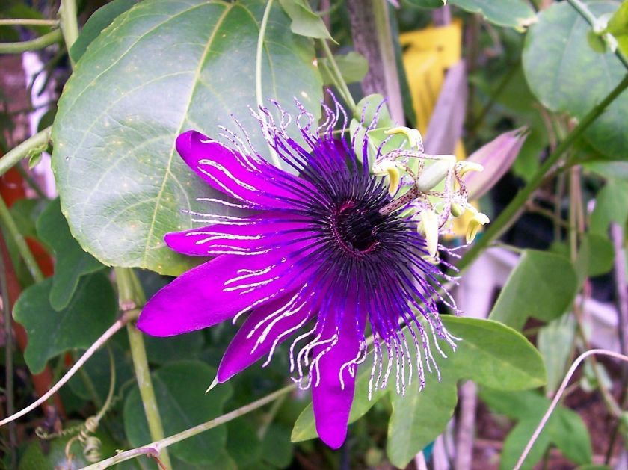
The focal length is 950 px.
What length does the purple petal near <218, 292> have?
Maybe 4.5 cm.
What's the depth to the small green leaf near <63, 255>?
I'd estimate 29.8 cm.
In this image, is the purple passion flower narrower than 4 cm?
No
